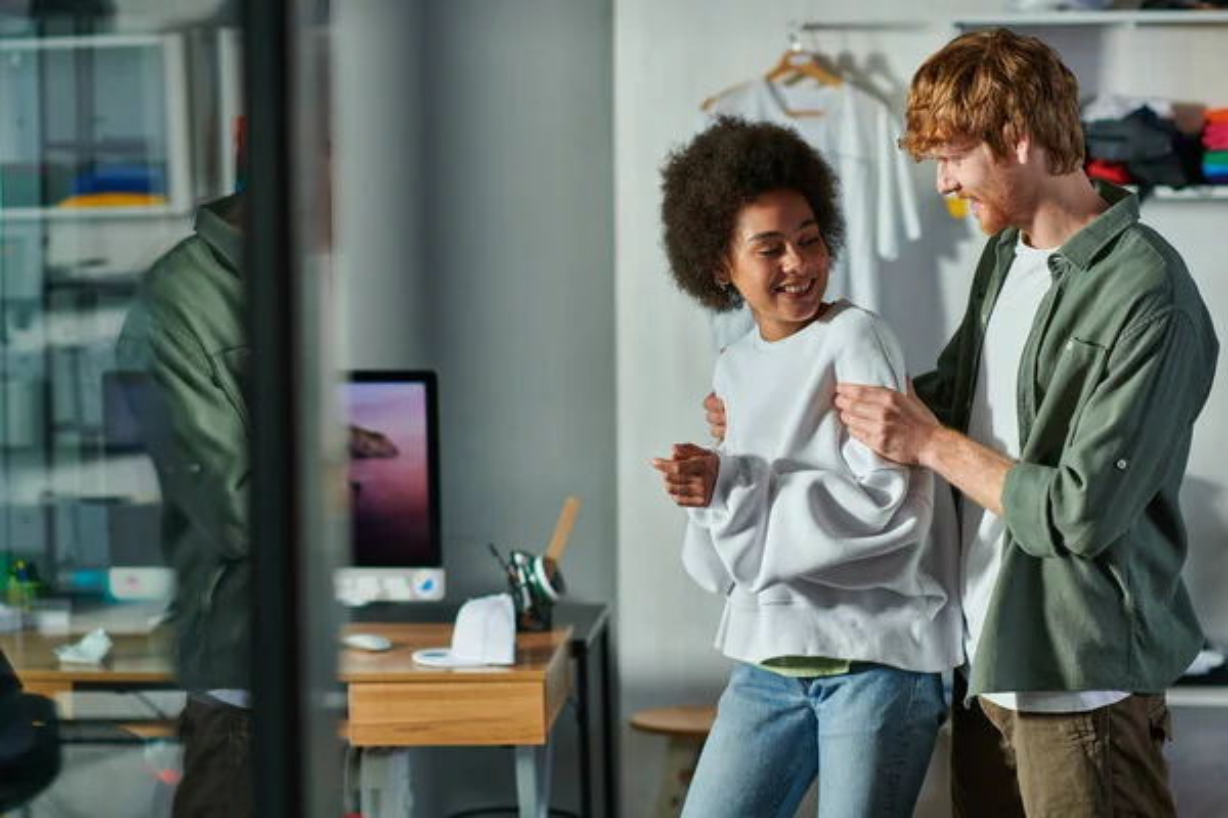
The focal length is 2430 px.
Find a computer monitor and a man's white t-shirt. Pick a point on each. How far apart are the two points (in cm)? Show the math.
Computer monitor: at (393, 487), depth ≈ 476.6 cm
Man's white t-shirt: at (1005, 440), depth ≈ 340.9 cm
Offset in the image plane ≈ 98.8 cm
Depth offset = 476.6 - 340.9 = 135.7 cm
Distance = √(offset in the image plane² + depth offset²) = √(98.8² + 135.7²) = 167.9 cm
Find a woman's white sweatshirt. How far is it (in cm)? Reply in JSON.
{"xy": [823, 510], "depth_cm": 336.7}
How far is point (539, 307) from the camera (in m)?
5.723
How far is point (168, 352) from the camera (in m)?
2.117
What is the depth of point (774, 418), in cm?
346.4
